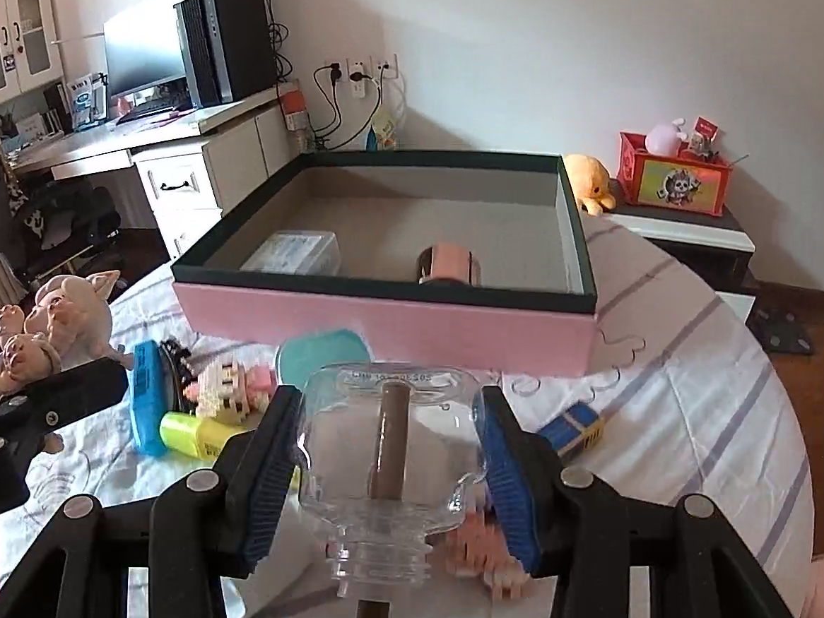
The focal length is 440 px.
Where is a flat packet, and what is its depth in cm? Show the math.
Location: (294, 251)
Endpoints: (253, 253), (340, 253)
Apparent size = 340 - 253 = 87 px
Real size: about 6.7 cm
Depth = focal length * real size / apparent size = 440 * 6.7 / 87 = 33.9 cm
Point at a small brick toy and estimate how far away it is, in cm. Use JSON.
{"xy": [223, 378], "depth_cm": 22.7}
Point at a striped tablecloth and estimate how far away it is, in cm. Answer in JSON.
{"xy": [676, 414], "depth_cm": 19.4}
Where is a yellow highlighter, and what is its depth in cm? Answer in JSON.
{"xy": [195, 435], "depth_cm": 20.1}
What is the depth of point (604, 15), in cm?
96.0
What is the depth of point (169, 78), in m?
1.312
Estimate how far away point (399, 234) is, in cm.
38.4
